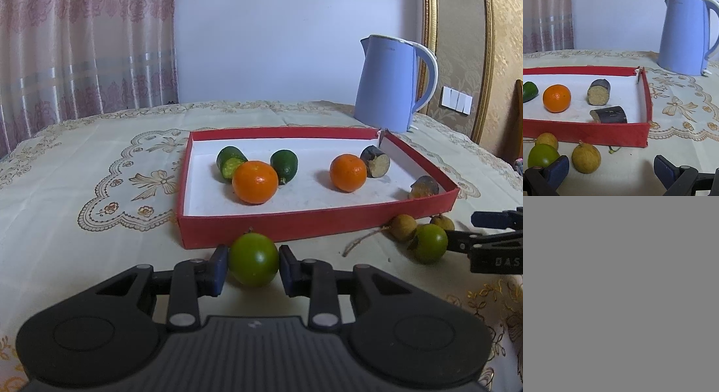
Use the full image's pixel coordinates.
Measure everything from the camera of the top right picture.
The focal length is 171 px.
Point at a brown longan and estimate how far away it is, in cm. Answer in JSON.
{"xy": [586, 158], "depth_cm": 15.4}
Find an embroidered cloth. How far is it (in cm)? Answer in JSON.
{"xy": [704, 111], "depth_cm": 26.6}
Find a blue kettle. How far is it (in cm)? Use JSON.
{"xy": [686, 36], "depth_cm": 38.3}
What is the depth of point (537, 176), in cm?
7.9
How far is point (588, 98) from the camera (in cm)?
29.0
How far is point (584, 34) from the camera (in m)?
1.234
